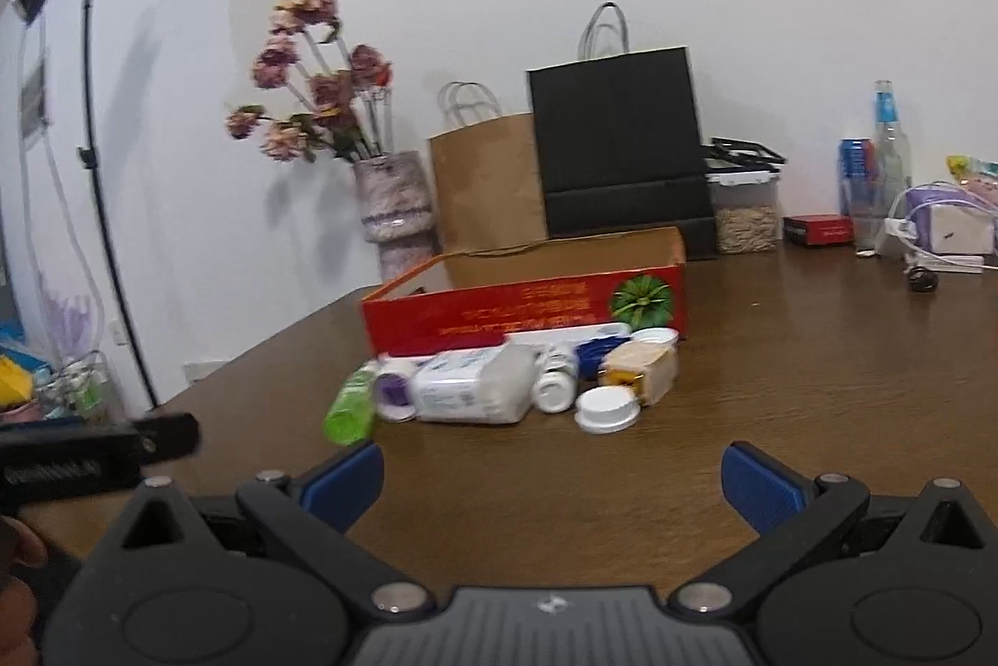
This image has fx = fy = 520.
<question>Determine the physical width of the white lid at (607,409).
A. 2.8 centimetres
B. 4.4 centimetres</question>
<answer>B.</answer>
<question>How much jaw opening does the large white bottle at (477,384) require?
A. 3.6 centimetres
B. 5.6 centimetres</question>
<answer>B.</answer>
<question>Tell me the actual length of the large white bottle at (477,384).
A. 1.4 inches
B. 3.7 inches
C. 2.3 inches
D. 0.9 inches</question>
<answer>B.</answer>
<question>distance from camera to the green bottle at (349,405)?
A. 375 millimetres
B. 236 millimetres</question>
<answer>A.</answer>
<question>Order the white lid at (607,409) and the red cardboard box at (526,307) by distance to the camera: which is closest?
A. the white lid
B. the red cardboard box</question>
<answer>A.</answer>
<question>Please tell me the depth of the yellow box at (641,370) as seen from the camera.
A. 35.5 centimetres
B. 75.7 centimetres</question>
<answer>A.</answer>
